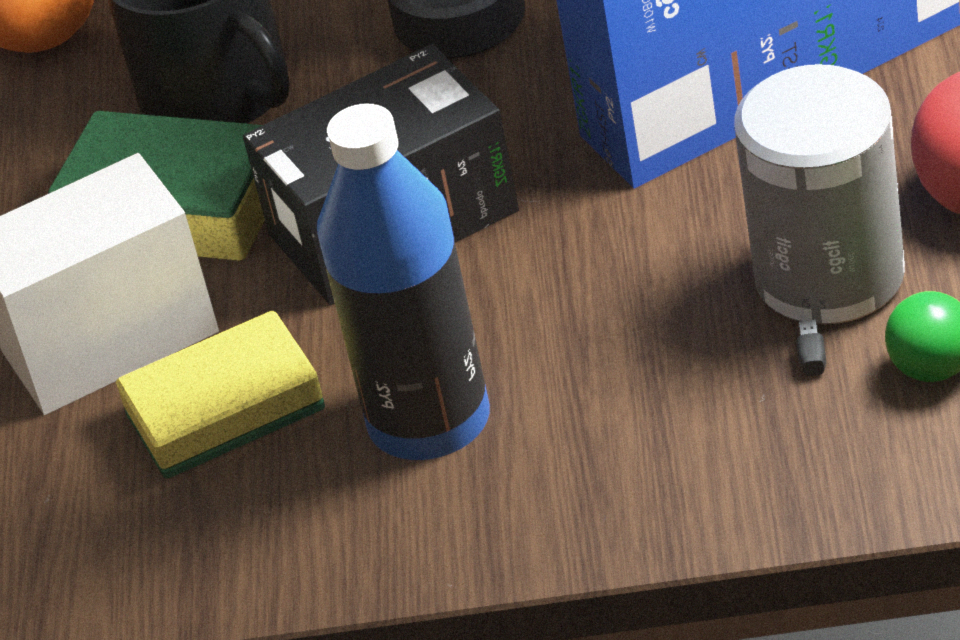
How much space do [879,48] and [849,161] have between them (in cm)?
21.6

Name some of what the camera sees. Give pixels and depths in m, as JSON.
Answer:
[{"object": "ball", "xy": [925, 336], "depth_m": 1.534}, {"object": "can", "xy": [820, 193], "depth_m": 1.538}]

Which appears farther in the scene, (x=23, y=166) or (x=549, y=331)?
(x=23, y=166)

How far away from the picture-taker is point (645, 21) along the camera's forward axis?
1634mm

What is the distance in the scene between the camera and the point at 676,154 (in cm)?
169.8

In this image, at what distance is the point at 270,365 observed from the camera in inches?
63.21

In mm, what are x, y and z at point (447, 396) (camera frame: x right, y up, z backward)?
(-15, -36, -1554)

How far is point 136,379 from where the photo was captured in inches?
63.51

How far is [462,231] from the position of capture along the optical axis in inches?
66.33

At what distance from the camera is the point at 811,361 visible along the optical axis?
1.569m

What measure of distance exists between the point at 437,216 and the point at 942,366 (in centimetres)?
25.0

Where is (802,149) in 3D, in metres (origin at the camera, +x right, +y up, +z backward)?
(0.151, 0.080, -1.531)

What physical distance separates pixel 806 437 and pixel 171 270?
0.327m

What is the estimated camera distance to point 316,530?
1554 millimetres

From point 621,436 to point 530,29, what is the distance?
324 mm

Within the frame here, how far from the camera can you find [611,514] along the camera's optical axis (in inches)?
60.33

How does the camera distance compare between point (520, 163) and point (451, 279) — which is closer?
point (451, 279)

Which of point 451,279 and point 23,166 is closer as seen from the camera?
point 451,279
